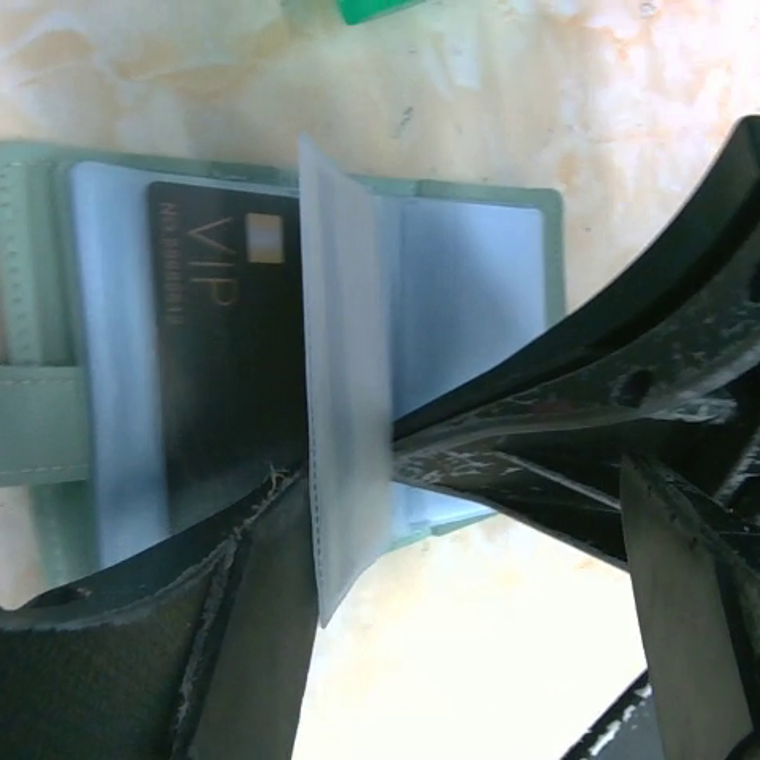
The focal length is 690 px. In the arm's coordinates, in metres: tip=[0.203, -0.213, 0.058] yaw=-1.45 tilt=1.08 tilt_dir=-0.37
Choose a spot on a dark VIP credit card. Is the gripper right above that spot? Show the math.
Dark VIP credit card: at (225, 230)
Going straight down, the gripper lands at: (402, 459)
Offset right in the image ≈ -0.040 m
Offset up in the image ≈ 0.053 m
Image right, in the arm's axes = (cos(yaw), sin(yaw)) = (cos(-1.45), sin(-1.45)) = (0.121, -0.993)
Image up, in the arm's axes = (-sin(yaw), cos(yaw)) = (0.993, 0.121)
Move = offset right × image right + offset up × image up = -0.040 × (0.121, -0.993) + 0.053 × (0.993, 0.121) = (0.048, 0.046) m
Goal = tip + move = (0.203, -0.213) + (0.048, 0.046) = (0.251, -0.167) m
Length of the move = √(0.048² + 0.046²) = 0.066 m
Lined up (within 0.02 m)? 0.066 ≥ 0.02, so no
